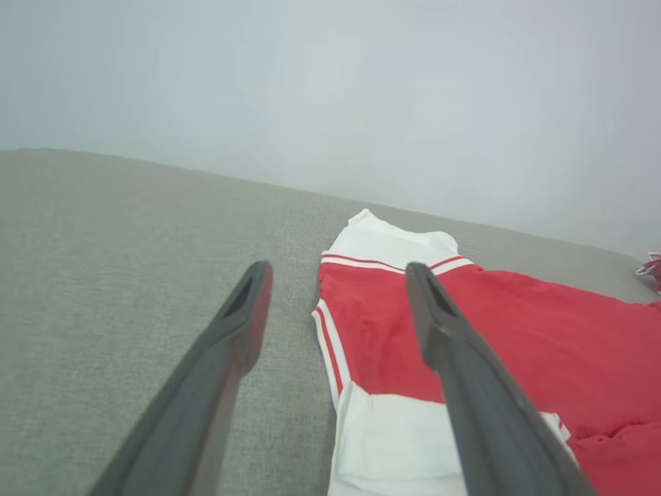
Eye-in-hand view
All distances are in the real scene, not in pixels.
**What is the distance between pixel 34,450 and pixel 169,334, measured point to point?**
Around 8.2 cm

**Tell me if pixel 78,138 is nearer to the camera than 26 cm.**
No

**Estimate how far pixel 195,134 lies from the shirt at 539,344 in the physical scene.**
Around 57.2 cm

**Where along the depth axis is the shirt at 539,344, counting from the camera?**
Around 28.3 cm

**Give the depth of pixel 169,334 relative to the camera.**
Around 21.0 cm

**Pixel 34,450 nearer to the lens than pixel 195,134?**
Yes

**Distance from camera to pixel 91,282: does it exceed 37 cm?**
No

